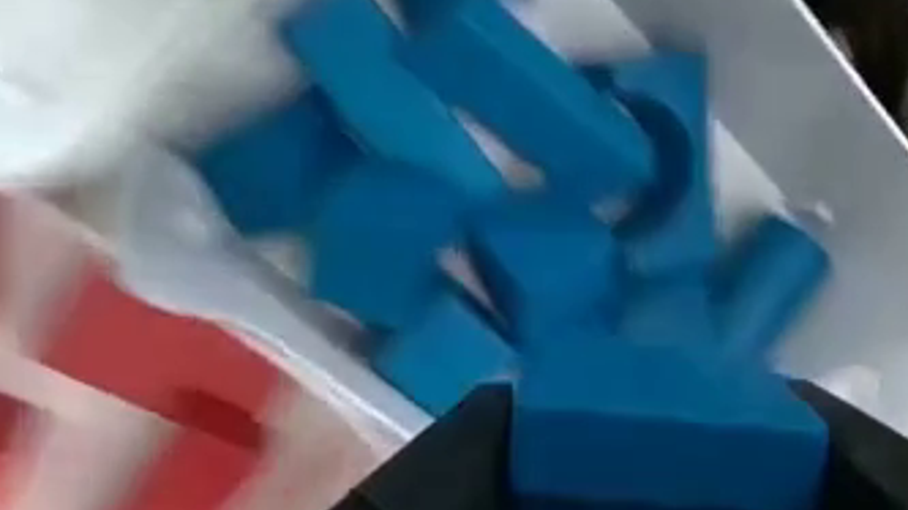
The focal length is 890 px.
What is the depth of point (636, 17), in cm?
25.6
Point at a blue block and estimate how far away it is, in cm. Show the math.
Pixel: (475, 53)
Endpoints: (434, 18), (632, 189)
Size in pixels = √((632 - 434)² + (189 - 18)²) = 262 px
Physical size ≈ 7.2 cm
Distance from the camera = focal length · physical size / size in pixels = 890 · 7.2 / 262 = 24.5 cm
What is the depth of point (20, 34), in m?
0.21
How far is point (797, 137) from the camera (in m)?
0.25
